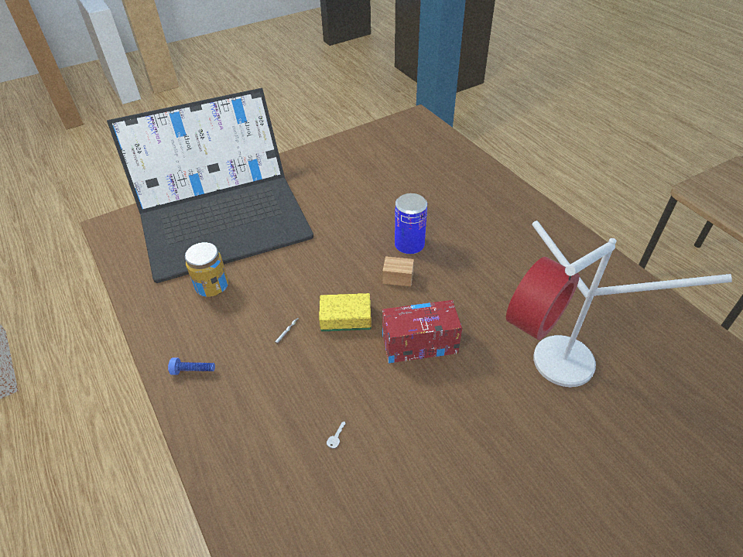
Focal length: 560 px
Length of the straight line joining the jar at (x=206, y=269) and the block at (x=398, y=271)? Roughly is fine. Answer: 0.38m.
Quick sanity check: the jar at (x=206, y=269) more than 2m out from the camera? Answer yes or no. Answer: No.
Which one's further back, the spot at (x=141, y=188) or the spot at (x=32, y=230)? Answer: The spot at (x=32, y=230).
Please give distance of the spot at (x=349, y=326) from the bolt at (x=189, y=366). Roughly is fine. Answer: 0.30m.
